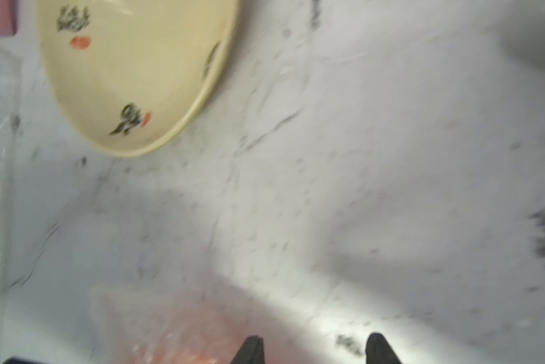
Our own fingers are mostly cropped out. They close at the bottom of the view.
Check whether the cream dinner plate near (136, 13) lies right of the TCP. Write 1 for yes and 0 for no. 0
How far does the TCP still need to travel forward to reach the level of the cream dinner plate? Answer in a sentence. The fingertips would draw even with the cream dinner plate after a forward move of 11.6 cm.
In image space from the wrist cam, does the gripper go up or down toward the cream dinner plate? Answer in a sentence. To be aimed dead at the cream dinner plate, I should move in my camera view up.
